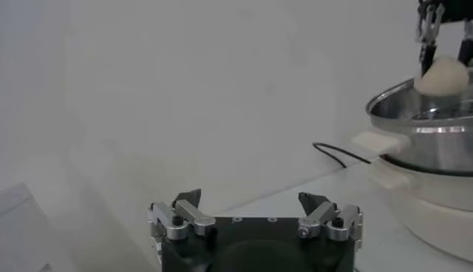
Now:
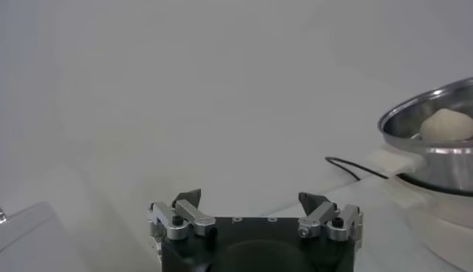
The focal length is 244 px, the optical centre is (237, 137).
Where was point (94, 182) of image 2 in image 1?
[75, 166]
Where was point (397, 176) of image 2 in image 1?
[382, 157]
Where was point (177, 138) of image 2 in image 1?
[162, 121]
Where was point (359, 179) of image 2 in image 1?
[345, 166]
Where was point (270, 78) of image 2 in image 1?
[259, 61]
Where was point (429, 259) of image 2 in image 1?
[409, 241]
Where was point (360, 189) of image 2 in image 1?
[347, 177]
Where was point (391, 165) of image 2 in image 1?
[376, 145]
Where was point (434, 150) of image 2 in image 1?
[420, 130]
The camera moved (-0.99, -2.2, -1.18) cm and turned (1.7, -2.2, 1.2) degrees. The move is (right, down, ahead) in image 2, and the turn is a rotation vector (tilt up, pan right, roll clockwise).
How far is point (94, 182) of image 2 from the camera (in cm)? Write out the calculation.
Same point in image 1: (75, 166)
Lens distortion: small
With the camera's turn undone = (75, 166) rotated by (-1.7, 2.2, -1.2) degrees = (88, 176)
Parallax in x = 88 - 94 = -6 px, too small to triangulate
Depth by eye ≈ 70.5 cm
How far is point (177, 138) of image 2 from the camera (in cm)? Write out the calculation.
Same point in image 1: (162, 121)
Lens distortion: small
With the camera's turn undone = (162, 121) rotated by (-1.7, 2.2, -1.2) degrees = (172, 130)
Parallax in y = 130 - 138 = -8 px, too small to triangulate
Depth by eye ≈ 67.3 cm
